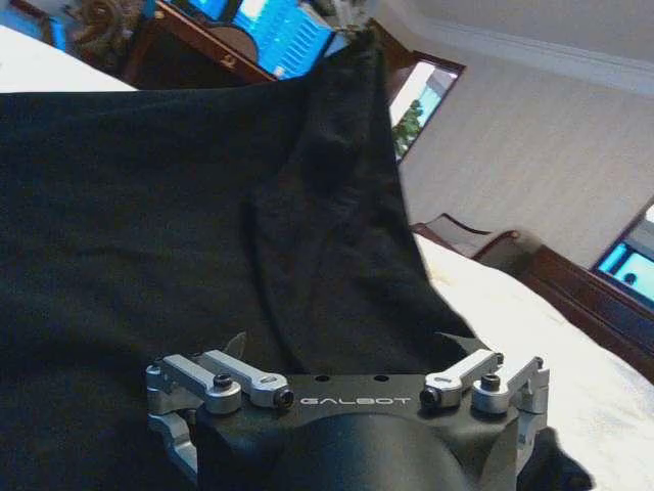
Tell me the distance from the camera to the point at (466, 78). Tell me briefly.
Depth: 13.8 feet.
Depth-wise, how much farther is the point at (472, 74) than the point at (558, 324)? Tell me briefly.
The gap is 10.2 feet.
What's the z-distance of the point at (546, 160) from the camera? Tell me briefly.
Somewhere near 11.2 feet.
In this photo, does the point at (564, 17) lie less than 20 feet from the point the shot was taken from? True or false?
True.
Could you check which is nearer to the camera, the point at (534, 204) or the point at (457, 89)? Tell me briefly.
The point at (534, 204) is closer.
